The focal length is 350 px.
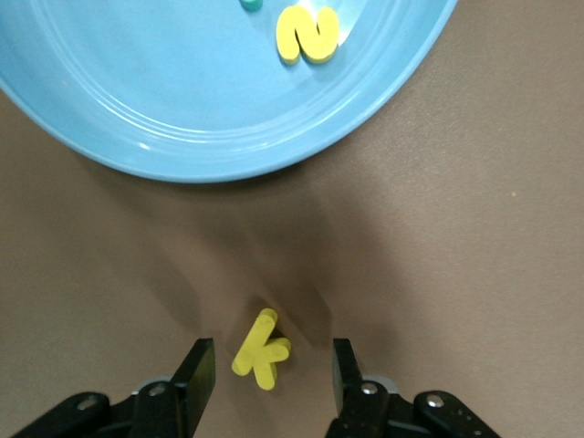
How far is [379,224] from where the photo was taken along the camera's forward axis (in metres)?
0.154

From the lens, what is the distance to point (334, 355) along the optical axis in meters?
0.147

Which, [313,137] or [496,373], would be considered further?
[496,373]

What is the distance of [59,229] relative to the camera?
0.170 m

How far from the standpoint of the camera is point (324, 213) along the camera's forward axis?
0.510 feet

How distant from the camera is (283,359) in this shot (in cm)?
16.1

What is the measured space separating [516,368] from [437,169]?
3.80 inches

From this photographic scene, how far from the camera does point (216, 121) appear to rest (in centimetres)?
14.6

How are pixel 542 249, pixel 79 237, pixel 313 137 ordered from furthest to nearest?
pixel 79 237 > pixel 542 249 > pixel 313 137

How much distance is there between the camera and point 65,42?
14.4 cm

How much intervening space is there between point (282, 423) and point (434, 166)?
0.141m

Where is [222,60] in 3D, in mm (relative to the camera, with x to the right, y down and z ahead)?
(-30, -67, 145)

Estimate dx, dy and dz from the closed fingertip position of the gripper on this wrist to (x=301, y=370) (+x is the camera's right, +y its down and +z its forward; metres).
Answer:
(0.014, 0.008, 0.004)

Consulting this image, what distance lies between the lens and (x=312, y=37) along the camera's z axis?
0.135 metres

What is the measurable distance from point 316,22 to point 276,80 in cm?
2.7

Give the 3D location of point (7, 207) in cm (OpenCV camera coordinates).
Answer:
(-14.0, -0.8, 17.1)

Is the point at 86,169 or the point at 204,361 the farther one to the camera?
the point at 86,169

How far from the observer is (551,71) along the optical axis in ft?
0.453

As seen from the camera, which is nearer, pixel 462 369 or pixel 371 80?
pixel 371 80

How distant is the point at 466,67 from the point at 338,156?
62 mm

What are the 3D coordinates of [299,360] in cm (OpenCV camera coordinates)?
(0.2, 6.5, 16.7)

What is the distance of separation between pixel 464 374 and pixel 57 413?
158 millimetres

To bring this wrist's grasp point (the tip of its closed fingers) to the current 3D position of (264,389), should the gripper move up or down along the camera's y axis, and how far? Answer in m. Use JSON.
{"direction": "down", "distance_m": 0.019}

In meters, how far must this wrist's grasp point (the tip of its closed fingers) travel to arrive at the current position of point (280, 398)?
0.025

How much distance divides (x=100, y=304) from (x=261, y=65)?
13.6cm

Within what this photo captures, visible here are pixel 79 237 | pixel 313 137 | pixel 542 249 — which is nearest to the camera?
pixel 313 137

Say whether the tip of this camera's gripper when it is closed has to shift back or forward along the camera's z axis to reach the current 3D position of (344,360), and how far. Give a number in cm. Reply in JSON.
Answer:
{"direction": "back", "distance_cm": 2.8}
